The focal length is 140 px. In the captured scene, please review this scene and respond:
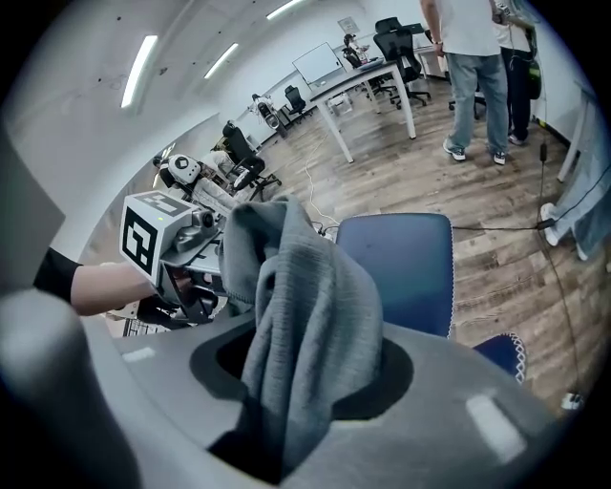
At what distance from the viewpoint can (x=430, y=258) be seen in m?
0.32

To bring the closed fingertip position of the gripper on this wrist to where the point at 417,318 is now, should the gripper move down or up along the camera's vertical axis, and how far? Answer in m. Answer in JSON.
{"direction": "down", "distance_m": 0.135}

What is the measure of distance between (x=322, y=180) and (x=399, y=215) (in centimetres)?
122.7

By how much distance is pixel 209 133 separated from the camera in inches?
132.99

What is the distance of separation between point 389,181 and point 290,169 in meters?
1.57

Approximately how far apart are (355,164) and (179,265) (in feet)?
5.16

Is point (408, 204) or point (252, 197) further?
point (252, 197)

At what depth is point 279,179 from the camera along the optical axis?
85.83 inches

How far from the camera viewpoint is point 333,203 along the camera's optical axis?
121.8 cm

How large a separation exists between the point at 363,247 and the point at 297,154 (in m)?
2.44

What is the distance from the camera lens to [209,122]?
325.2 centimetres

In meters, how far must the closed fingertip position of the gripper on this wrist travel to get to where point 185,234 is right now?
0.13

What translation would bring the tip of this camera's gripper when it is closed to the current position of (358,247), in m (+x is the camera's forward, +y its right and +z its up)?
(0.358, 0.190, 0.031)

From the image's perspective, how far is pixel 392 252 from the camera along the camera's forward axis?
1.267 ft

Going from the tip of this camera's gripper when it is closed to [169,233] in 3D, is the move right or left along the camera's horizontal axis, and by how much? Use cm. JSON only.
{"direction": "left", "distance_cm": 12.4}

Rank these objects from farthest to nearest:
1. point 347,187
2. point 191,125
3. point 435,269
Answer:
point 191,125
point 347,187
point 435,269

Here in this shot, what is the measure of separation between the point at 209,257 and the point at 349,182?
4.377 feet

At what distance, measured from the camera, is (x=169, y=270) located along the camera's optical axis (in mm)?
106

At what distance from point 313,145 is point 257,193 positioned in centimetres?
121.9

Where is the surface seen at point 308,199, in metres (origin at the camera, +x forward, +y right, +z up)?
(1.462, 0.055, 0.437)

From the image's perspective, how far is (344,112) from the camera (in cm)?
226.5

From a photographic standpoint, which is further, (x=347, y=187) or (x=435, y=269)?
(x=347, y=187)

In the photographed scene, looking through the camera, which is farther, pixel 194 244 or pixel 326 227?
pixel 326 227

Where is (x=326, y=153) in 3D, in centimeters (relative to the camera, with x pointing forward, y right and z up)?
(176.2, 30.4, 118.6)

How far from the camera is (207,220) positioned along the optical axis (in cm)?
15.7

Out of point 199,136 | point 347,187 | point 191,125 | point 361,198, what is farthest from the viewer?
point 199,136

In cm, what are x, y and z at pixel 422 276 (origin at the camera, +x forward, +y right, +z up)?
(31.0, 31.1, -9.2)
